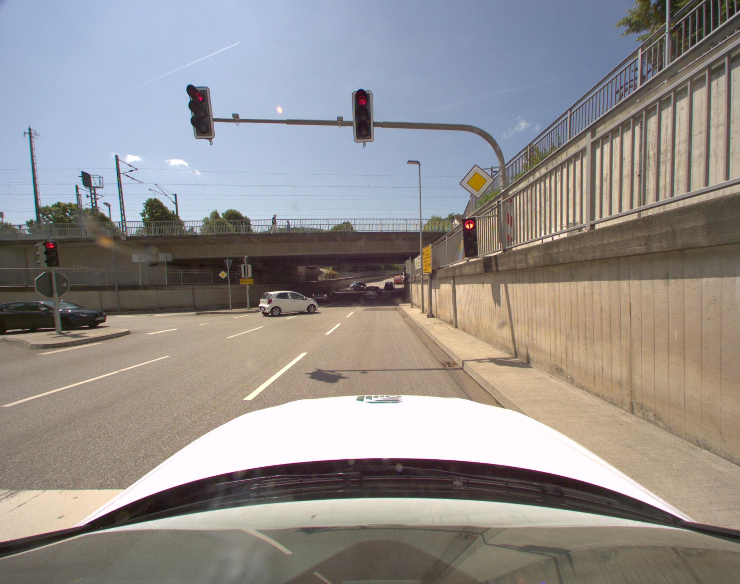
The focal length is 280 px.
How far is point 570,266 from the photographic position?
373 centimetres

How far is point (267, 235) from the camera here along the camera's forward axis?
23900mm

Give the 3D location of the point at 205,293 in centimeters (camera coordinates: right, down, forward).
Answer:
(-1553, 33, 2533)

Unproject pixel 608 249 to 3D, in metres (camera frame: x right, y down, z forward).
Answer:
(2.50, -0.43, 2.97)

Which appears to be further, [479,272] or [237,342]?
[237,342]

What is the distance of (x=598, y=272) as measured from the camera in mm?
3280

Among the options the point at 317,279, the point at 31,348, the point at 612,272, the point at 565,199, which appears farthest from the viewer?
the point at 317,279

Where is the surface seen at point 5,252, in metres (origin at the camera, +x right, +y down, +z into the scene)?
(-29.73, -3.04, 22.26)

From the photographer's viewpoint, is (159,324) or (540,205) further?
(159,324)

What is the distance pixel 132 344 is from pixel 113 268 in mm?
22707

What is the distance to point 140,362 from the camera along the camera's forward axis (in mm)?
6174

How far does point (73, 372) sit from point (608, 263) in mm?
9098

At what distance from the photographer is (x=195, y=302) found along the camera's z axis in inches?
978

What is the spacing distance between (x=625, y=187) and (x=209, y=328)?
1329 cm

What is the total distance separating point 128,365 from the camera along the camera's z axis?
5855 mm

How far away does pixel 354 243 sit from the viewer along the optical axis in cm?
2774

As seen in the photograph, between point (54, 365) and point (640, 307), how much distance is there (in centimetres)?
1025

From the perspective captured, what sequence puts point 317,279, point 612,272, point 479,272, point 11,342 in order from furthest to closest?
1. point 317,279
2. point 11,342
3. point 479,272
4. point 612,272

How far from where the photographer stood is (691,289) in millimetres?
2303

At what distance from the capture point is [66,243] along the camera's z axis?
22.0m

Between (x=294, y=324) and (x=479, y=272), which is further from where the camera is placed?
(x=294, y=324)

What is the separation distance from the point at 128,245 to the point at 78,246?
358cm

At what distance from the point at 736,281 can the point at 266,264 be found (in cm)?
3870
